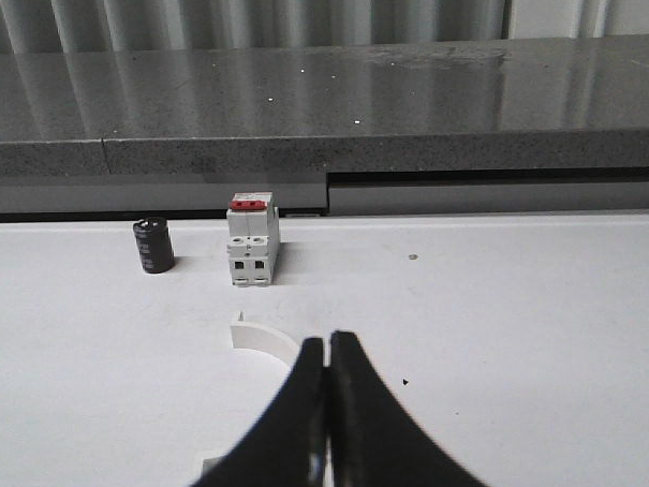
The photo places pixel (10, 365) at a depth of 403 mm.
The distance from the camera to pixel (636, 393) is 345 mm.
Between pixel (355, 351) and pixel (551, 159), the one lying at greater depth is pixel (551, 159).
Pixel (16, 19) sits 1016 mm from the camera.
The depth of pixel (417, 360) is 382 mm.
